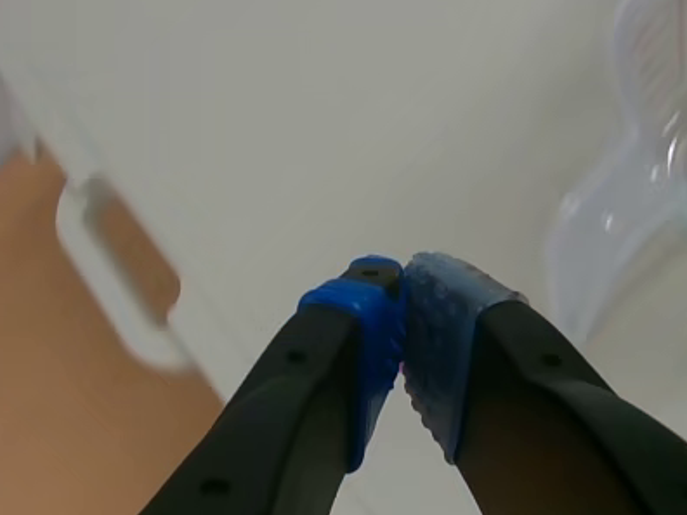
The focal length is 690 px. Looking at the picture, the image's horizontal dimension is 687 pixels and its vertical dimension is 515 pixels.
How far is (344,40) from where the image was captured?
0.349m

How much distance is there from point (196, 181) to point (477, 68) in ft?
0.483

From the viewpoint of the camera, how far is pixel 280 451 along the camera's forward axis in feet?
0.226

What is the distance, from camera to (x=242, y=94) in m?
0.357

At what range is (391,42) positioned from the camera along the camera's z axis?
1.110 feet

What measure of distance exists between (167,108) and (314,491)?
32.1 cm

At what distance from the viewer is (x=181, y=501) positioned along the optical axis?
0.203 ft

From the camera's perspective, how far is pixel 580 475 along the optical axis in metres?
0.070

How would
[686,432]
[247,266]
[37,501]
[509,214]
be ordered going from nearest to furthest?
[686,432], [509,214], [247,266], [37,501]

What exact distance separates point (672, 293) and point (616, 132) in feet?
0.239

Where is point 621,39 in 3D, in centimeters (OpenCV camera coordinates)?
(12.2, -9.6, 29.8)

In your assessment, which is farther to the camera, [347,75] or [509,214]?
[347,75]

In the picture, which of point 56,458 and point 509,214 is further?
point 56,458

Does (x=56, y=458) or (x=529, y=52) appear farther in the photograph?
(x=56, y=458)

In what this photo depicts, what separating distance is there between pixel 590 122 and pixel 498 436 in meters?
0.229

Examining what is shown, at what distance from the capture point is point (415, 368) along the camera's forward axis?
0.383 feet

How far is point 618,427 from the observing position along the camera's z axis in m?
0.070

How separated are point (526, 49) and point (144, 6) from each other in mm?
231

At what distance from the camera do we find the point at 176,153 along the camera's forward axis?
13.96 inches

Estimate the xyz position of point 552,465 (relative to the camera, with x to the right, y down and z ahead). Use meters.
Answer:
(0.024, 0.023, 0.077)

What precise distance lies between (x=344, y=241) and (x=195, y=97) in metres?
0.128

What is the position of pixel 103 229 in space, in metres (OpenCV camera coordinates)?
(-0.128, -0.015, 0.363)

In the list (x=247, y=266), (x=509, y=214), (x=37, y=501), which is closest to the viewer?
(x=509, y=214)
